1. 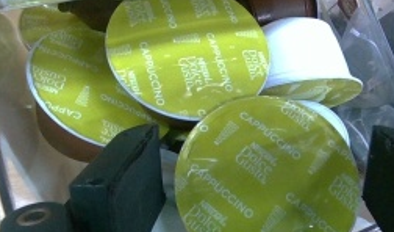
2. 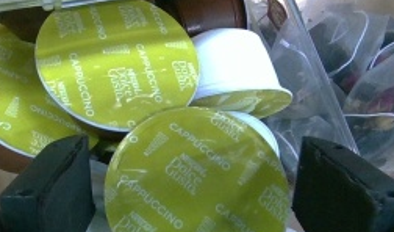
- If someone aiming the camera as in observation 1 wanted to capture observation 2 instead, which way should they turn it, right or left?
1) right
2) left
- 1) right
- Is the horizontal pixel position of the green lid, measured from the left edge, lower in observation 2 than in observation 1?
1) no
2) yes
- 2) yes
